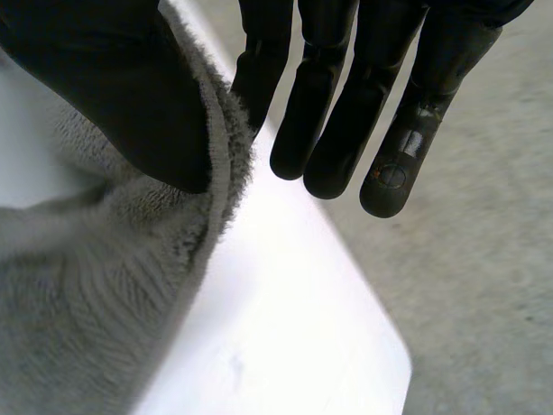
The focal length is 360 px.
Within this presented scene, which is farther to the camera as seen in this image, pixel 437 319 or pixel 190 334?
pixel 437 319

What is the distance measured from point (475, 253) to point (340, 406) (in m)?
0.338

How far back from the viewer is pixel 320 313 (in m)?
0.508

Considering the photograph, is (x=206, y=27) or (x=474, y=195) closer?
(x=474, y=195)

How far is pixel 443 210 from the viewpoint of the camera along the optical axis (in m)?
0.599

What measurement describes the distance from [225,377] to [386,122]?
0.477 m

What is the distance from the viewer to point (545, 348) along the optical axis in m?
0.568

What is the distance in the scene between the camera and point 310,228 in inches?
24.36

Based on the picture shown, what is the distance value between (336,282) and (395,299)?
154 mm

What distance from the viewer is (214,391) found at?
31.9cm

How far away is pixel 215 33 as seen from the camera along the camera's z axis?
0.735 meters

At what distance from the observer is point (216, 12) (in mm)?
724

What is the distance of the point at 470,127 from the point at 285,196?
1.026 ft

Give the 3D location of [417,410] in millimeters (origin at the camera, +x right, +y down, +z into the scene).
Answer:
(275, 398, 691)

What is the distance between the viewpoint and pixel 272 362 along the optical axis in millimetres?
390

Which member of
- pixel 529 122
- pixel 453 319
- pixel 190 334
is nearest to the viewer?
pixel 190 334

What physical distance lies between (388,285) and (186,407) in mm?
473

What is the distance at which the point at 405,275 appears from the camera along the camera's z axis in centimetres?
65.1

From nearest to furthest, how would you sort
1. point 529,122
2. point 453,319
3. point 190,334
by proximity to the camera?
point 190,334 < point 529,122 < point 453,319

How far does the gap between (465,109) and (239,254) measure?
1.372 feet

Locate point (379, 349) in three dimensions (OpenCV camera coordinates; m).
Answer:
(0.169, 0.234, 0.585)

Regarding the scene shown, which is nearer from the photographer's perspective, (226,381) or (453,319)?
(226,381)

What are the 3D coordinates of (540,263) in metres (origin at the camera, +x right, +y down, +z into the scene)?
(0.409, 0.087, 0.548)
